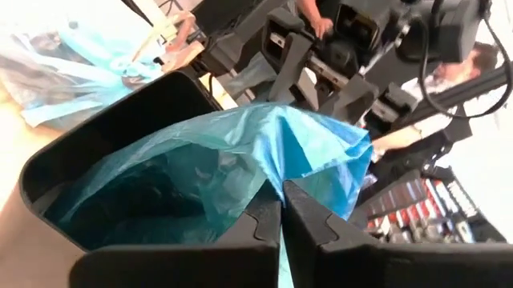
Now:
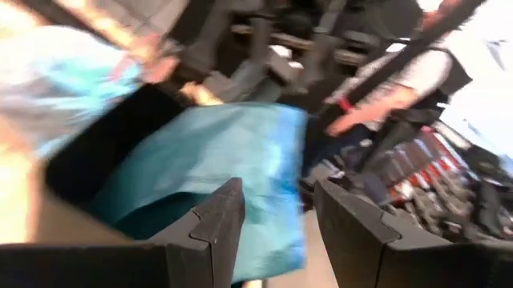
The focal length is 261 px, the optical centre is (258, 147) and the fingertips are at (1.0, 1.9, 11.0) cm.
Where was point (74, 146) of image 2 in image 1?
[82, 129]
